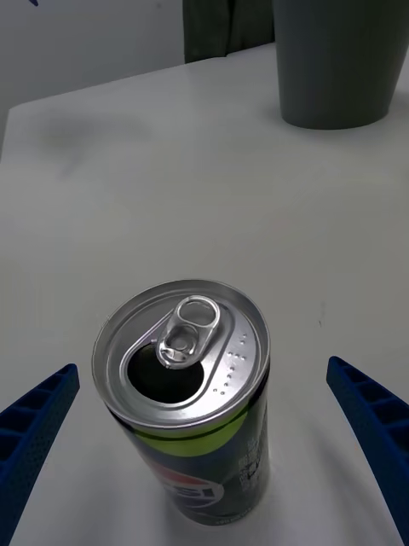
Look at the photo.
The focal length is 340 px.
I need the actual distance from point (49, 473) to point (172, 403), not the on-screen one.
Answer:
Measured point to point, point (49, 473) and point (172, 403) are 12 centimeters apart.
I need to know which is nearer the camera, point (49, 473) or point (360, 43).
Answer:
Of point (49, 473) and point (360, 43), the shallower in depth is point (49, 473).
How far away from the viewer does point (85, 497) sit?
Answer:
The z-distance from the camera to point (85, 497) is 16 centimeters.
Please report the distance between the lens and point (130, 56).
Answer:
The camera's distance to point (130, 56) comes out to 102 centimeters.
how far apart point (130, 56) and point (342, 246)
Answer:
The distance separating point (130, 56) and point (342, 246) is roughly 104 centimeters.
